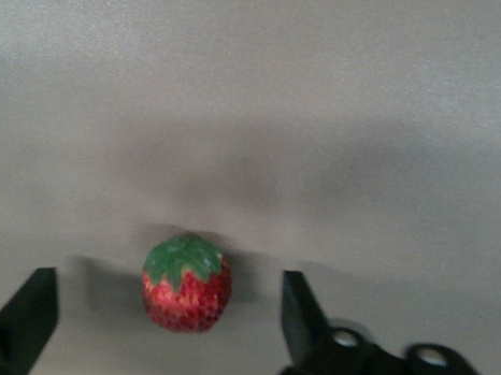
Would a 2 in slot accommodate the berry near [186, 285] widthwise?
yes

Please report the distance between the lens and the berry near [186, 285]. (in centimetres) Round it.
14 cm

